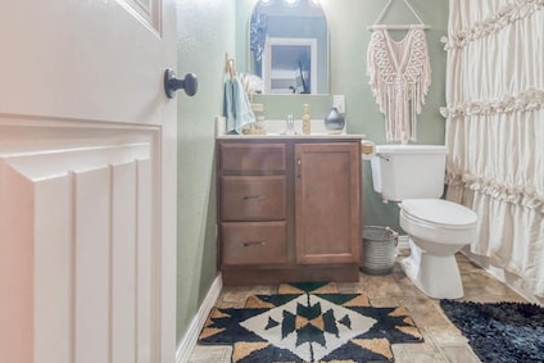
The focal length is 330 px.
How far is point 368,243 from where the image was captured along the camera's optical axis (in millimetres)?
2013

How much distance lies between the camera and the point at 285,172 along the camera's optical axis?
1.79m

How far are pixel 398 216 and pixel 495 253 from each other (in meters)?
0.71

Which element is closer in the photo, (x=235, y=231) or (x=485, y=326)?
(x=485, y=326)

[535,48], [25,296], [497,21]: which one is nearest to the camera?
[25,296]

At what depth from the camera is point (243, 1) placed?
229 cm

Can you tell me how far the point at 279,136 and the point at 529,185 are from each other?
4.13 ft

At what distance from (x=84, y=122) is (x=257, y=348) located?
1.19 meters

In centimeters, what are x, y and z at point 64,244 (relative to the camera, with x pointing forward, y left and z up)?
(39, 23, -7)

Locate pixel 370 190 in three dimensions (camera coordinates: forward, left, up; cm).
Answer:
(237, -73, -6)

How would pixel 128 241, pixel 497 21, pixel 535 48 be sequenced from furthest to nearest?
pixel 497 21
pixel 535 48
pixel 128 241

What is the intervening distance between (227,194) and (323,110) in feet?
3.30

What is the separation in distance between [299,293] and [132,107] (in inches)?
58.4

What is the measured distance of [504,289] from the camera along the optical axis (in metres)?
1.74

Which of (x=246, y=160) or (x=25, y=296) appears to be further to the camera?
(x=246, y=160)

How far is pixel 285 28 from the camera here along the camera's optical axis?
230 centimetres

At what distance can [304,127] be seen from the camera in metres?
2.17

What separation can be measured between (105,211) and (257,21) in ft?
7.15

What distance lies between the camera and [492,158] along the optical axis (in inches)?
69.4

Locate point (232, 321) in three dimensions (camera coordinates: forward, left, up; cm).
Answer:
(154, 17, -62)

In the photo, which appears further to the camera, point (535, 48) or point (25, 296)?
point (535, 48)

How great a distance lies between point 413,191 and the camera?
196 centimetres

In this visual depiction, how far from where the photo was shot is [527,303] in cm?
157
